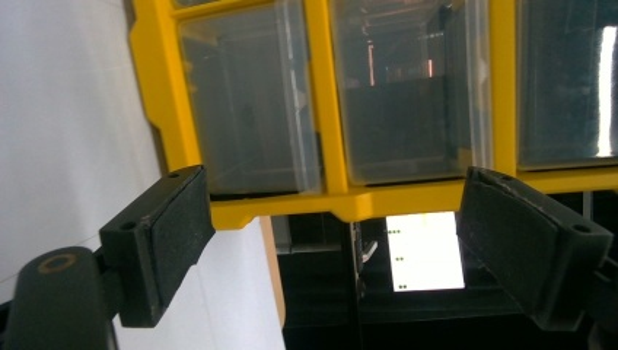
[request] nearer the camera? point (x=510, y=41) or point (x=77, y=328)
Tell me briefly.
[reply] Between point (x=77, y=328) and point (x=510, y=41), the nearer to the camera turns out to be point (x=77, y=328).
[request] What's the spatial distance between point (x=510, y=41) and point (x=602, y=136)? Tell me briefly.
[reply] Straight-line distance, point (x=510, y=41) to point (x=602, y=136): 7.1 cm.
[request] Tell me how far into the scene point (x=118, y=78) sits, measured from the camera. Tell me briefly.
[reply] From the viewpoint of this photo, point (x=118, y=78) is 18.0 cm away.
